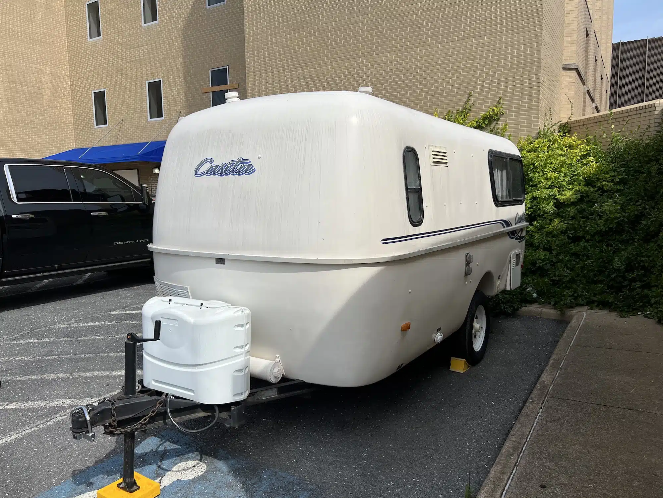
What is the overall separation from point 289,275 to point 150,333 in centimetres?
98

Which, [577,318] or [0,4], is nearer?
[577,318]

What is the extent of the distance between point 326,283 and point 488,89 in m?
8.34

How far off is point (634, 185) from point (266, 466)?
735 centimetres

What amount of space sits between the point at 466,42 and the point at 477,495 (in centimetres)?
950

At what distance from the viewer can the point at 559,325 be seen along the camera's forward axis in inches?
287

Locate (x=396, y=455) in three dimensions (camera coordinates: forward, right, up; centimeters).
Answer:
(383, 47, -146)

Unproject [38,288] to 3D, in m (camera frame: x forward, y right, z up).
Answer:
(9.62, -5.22, -0.70)

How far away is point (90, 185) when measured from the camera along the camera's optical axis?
871cm

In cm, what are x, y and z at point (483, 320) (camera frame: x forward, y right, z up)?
(581, 164, -77)

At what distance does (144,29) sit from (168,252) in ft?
55.3

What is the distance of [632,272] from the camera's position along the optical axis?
7695 mm

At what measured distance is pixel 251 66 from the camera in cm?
1352

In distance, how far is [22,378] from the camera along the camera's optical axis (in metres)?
5.34

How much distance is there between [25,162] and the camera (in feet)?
26.2

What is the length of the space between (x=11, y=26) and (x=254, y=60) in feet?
37.6

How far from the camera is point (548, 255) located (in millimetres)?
8531

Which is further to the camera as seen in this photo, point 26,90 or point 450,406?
point 26,90

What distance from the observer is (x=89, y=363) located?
226 inches

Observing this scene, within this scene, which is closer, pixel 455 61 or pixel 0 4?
pixel 455 61

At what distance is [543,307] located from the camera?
7926 mm

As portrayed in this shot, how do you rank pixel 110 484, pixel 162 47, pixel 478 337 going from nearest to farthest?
1. pixel 110 484
2. pixel 478 337
3. pixel 162 47

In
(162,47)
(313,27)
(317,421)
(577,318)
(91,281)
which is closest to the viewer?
(317,421)
